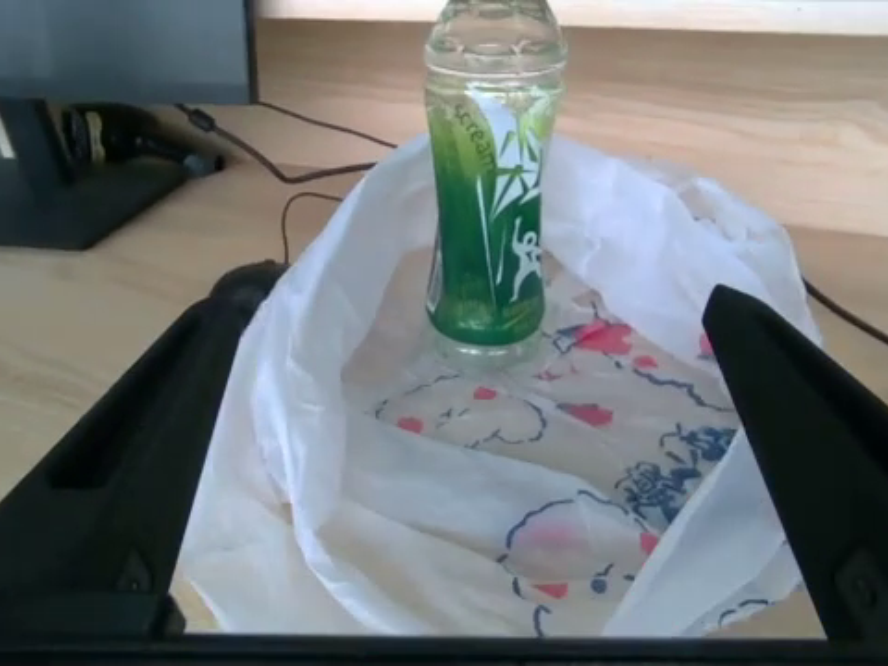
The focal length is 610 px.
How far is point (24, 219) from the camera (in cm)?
51.9
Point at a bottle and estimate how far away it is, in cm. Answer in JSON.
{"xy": [494, 45], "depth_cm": 25.7}
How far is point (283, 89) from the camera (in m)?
0.612
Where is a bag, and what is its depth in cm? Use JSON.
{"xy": [528, 500], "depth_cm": 25.6}
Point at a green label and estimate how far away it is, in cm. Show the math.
Position in the image: (485, 298)
Endpoints: (492, 95), (492, 345)
Apparent size = 345 − 95 = 250 px
True size ≈ 13.0 cm
Depth = focal length × true size ÷ apparent size = 610 × 13.0 ÷ 250 = 31.7 cm
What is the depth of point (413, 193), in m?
0.361
